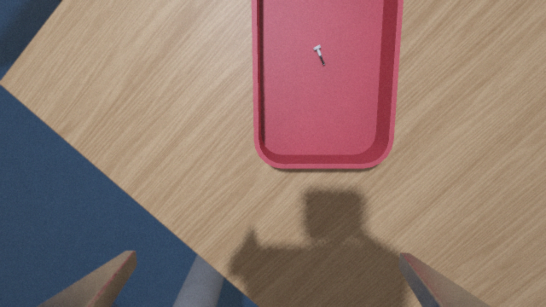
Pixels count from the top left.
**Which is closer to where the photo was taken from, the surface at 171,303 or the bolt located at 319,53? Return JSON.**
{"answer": "bolt located at 319,53"}

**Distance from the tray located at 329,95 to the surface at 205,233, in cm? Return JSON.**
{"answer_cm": 21.0}

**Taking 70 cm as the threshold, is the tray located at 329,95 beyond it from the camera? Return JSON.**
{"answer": false}

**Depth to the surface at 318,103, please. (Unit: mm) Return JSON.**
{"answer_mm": 347}

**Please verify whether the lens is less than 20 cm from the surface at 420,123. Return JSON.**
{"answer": false}

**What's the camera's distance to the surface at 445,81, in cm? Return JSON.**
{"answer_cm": 34.3}

